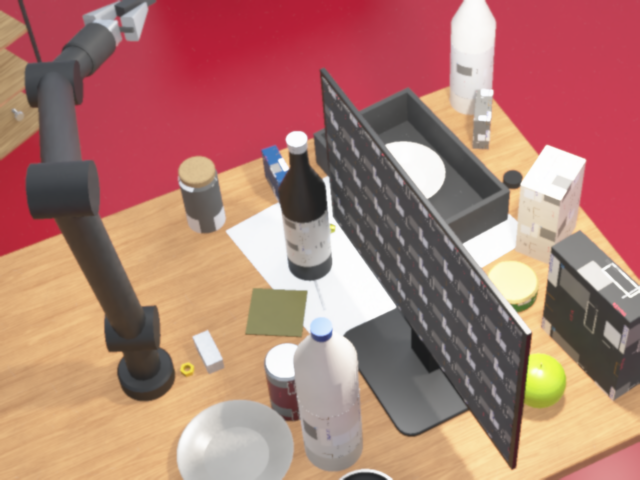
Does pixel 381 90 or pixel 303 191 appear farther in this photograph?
pixel 381 90

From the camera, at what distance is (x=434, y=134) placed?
2231 millimetres

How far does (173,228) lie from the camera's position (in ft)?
7.172

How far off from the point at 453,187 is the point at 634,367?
489 millimetres

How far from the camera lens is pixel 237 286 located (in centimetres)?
209.8

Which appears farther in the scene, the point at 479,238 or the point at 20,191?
the point at 20,191

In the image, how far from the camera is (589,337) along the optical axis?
1.881 m

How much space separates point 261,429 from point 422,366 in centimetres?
26.8

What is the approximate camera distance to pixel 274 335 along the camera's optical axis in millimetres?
2027

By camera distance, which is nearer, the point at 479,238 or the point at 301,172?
the point at 301,172

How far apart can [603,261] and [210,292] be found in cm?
65.1

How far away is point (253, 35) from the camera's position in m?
3.532

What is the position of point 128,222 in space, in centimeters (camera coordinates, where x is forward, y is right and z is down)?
(220.1, -33.3, -3.0)

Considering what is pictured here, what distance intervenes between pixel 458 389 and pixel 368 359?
0.668 feet

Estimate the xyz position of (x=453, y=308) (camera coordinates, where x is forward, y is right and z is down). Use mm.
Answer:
(1694, 179, 92)

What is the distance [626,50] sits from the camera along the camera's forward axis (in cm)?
340.1

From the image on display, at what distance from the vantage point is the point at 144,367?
1924 millimetres

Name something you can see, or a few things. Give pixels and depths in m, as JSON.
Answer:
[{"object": "can", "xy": [516, 284], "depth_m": 2.021}, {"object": "box", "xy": [594, 313], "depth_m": 1.832}]
